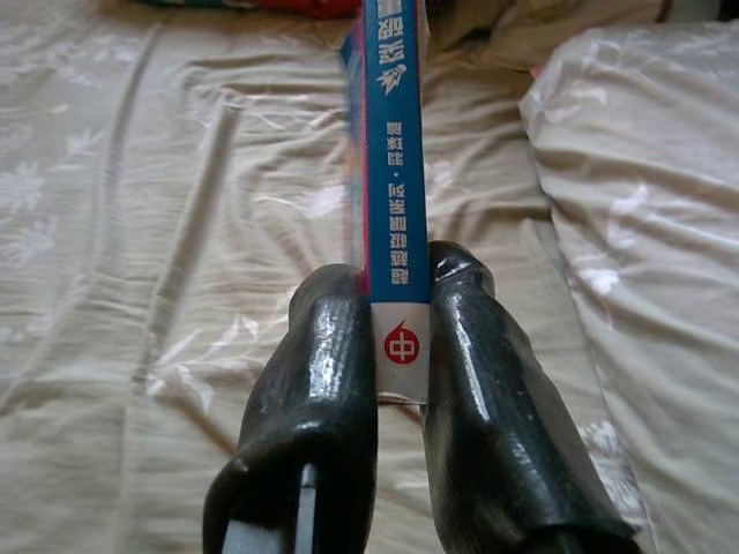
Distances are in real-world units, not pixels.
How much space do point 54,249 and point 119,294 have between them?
0.372ft

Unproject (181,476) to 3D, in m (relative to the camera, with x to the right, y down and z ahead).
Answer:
(-0.136, 0.151, 0.339)

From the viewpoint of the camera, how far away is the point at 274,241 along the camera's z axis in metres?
0.483

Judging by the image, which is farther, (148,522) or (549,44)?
(549,44)

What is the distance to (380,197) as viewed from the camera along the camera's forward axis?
8.4 cm

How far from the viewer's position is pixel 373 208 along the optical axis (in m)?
0.084

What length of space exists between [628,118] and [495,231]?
0.157 m

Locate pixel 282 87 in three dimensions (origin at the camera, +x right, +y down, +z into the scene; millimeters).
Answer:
(-119, -263, 655)

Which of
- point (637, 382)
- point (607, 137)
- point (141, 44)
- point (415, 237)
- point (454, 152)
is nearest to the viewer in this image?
point (415, 237)

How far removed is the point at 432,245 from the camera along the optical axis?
0.292 ft

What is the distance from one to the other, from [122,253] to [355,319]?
484 millimetres

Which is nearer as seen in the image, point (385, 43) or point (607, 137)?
point (385, 43)

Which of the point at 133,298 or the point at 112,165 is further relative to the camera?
the point at 112,165

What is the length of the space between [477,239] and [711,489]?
280mm

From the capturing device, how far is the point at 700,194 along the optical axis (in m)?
0.349

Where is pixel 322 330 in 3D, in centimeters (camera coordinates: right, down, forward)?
(-0.6, 0.9, 6.8)

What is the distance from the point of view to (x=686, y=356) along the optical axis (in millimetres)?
288

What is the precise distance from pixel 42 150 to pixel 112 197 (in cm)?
16.0

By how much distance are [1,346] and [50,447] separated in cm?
12.6

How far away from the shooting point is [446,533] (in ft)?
0.223

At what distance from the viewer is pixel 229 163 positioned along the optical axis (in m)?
0.563

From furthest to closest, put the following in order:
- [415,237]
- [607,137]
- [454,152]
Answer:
[454,152] → [607,137] → [415,237]

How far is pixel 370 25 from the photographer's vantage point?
0.093 metres
